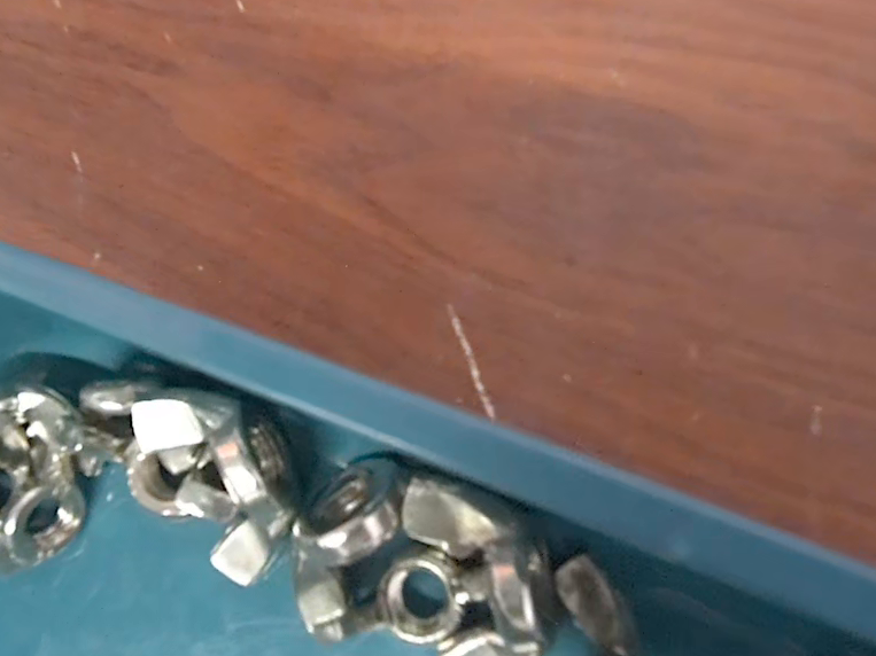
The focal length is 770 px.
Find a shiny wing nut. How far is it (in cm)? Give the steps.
Location: (349, 522)
Opposite edges: (328, 482), (389, 543)
Size in pixels = sqrt((389 - 328)**2 + (543 - 482)**2) = 86 px
Actual size ~ 1.5 cm
Depth = focal length * actual size / size in pixels = 770 * 1.5 / 86 = 13.4 cm
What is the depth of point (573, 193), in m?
0.15
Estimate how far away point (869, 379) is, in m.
0.13
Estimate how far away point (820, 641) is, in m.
0.12
